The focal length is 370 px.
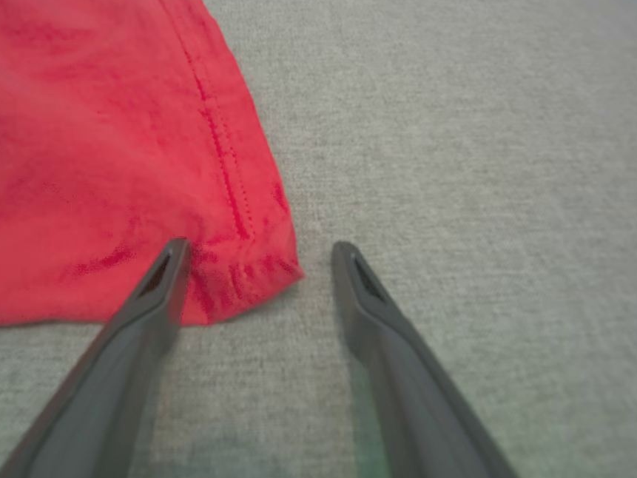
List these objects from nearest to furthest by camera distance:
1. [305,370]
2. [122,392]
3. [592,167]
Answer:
1. [122,392]
2. [305,370]
3. [592,167]

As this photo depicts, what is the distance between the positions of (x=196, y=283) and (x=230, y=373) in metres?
0.025

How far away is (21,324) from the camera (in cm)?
8.2

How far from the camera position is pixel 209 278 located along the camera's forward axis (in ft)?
0.309

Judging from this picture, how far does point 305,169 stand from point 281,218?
0.022 m

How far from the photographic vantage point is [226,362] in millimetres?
85

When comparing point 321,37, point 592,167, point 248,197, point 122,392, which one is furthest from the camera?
point 321,37

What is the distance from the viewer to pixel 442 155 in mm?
131

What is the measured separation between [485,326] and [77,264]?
0.364 ft

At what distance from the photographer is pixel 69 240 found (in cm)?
9.3

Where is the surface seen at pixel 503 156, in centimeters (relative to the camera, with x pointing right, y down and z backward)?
(6.4, -2.9, -13.5)

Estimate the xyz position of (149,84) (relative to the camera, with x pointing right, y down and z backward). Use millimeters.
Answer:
(-64, -59, -127)

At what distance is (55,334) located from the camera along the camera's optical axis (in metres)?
0.082

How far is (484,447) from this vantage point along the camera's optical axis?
6.0 cm

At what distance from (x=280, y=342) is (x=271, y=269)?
1.9 centimetres

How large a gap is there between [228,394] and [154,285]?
0.101ft

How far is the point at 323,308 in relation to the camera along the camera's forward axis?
9.6 cm

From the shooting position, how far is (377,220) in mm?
113

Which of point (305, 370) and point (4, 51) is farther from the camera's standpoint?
point (4, 51)

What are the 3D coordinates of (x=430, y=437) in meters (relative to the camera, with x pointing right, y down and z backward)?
(0.018, 0.032, -0.062)

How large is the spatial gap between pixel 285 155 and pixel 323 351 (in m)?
0.065

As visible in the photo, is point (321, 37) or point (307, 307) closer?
point (307, 307)
